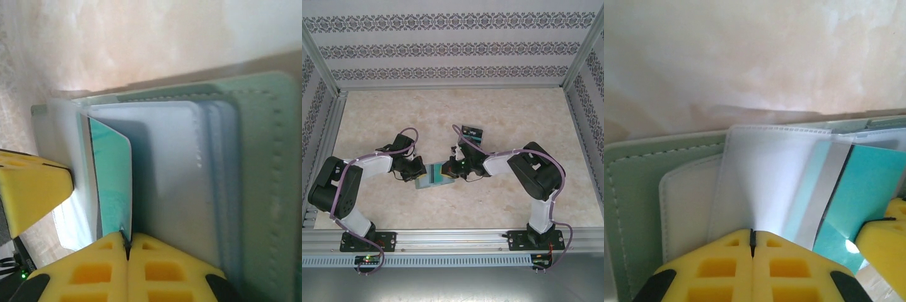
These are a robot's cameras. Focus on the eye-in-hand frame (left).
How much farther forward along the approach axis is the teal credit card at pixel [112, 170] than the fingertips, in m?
0.017 m.
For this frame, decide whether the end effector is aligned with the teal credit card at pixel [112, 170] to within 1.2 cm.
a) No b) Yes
a
